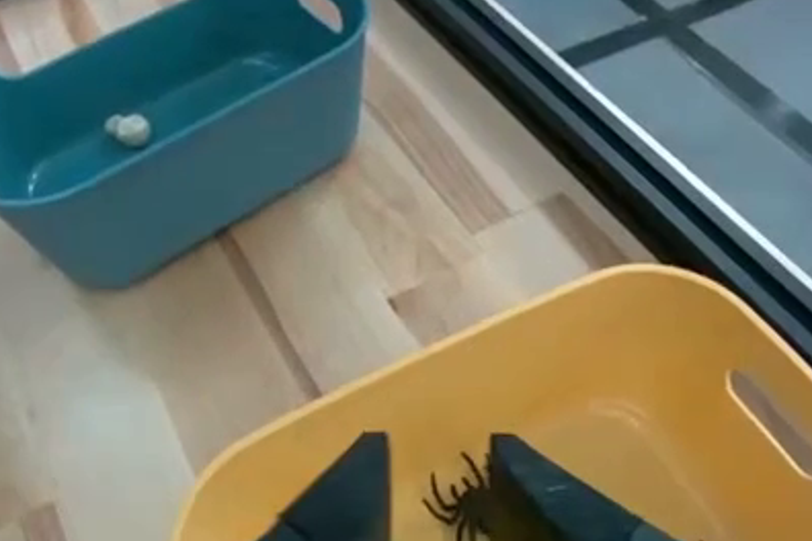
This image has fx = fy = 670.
Were the photo reflected across its vertical midline, where would the blue plastic tray at column 177, row 138 end up, right or left?
a) left
b) right
b
For the longest reach from an image edge to the orange rectangular plastic tray at column 802, row 531, should the arm enter from the left or right edge?
a) right
b) left
b
